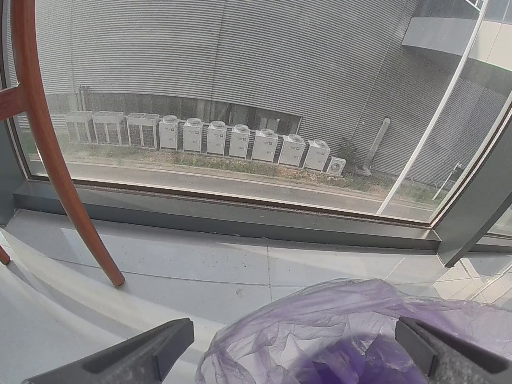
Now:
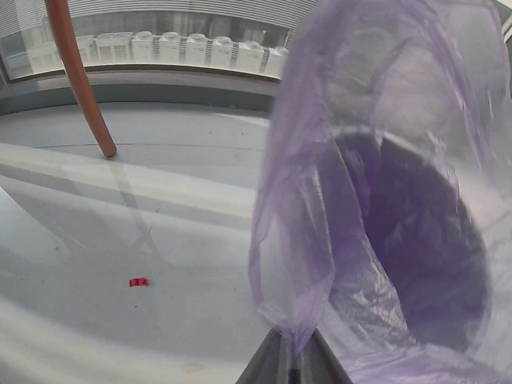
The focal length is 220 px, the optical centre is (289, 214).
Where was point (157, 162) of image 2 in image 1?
[161, 297]
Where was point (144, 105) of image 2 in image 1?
[153, 230]
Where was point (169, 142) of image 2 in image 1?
[174, 275]
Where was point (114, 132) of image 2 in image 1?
[123, 261]
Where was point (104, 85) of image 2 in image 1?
[116, 208]
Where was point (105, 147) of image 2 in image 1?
[113, 277]
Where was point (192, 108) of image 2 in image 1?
[197, 237]
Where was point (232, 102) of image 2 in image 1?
[236, 231]
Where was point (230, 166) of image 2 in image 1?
[231, 305]
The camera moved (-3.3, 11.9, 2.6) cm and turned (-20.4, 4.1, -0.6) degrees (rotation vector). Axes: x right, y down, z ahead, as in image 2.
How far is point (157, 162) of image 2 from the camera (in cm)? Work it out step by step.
In image 1: (161, 297)
Lens distortion: too large to triangulate
Depth ≈ 36.9 cm
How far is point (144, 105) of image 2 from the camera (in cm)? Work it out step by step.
In image 1: (153, 230)
Lens distortion: too large to triangulate
Depth ≈ 41.7 cm
